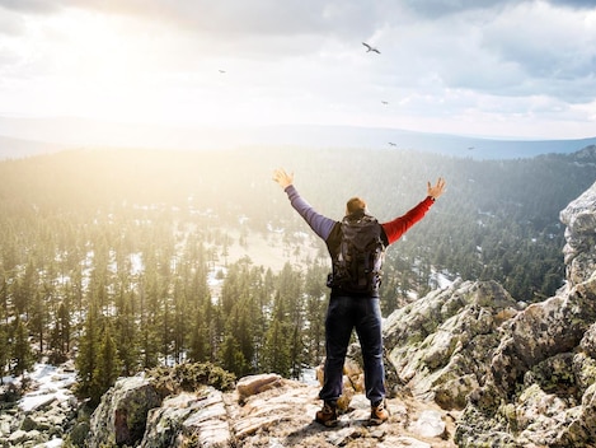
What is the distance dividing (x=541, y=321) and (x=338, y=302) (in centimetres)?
841

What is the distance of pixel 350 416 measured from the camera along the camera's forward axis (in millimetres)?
11143

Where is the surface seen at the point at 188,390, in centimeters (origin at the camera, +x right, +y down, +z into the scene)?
(-491, 742, 1933)

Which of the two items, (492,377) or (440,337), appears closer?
(492,377)

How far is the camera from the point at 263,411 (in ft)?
42.1

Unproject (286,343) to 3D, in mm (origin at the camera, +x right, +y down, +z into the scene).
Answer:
(-1760, 17354, 64013)

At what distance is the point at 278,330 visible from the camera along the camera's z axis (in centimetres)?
6326

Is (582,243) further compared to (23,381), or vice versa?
(23,381)

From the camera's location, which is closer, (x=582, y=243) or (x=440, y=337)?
(x=440, y=337)

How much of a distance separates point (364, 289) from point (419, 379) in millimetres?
21732

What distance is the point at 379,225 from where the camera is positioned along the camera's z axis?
8965 millimetres

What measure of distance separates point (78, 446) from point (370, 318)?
42.8 m

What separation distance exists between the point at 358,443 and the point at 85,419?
50237 millimetres

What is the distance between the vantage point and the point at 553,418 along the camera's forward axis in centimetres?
1055

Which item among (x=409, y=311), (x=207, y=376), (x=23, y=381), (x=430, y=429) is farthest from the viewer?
(x=23, y=381)

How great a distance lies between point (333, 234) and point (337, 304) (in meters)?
1.42

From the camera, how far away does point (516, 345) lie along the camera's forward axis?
45.0 ft

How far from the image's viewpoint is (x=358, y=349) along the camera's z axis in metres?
21.0

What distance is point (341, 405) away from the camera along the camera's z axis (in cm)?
1175

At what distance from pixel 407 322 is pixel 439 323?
3217 millimetres

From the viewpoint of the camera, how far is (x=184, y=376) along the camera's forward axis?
20648mm

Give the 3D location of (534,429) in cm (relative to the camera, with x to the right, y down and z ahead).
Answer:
(549, 480, 1061)

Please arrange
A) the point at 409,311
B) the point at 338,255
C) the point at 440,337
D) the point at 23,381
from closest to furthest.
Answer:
the point at 338,255 < the point at 440,337 < the point at 409,311 < the point at 23,381
